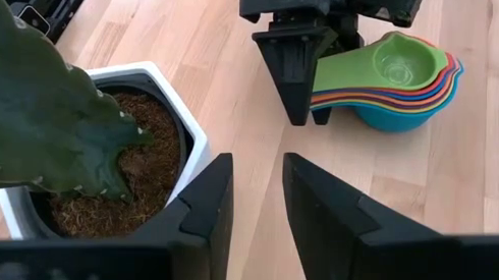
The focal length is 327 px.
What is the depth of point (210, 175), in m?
0.08
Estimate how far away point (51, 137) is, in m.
0.14
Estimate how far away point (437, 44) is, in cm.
36.1
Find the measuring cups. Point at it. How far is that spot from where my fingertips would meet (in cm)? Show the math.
Where the fingertips would meet: pixel (263, 167), depth: about 10.9 cm
Measuring cups: pixel (393, 84), depth: about 27.4 cm
Forward = object depth - fingertip depth = 27.4 - 10.9 = 16.5 cm
Right of the fingertips: about 12.6 cm
Down from the fingertips: about -4.2 cm
Total distance = sqrt(forward^2 + right^2 + down^2) = sqrt(16.5^2 + 12.6^2 + (-4.2)^2) = 21.2 cm
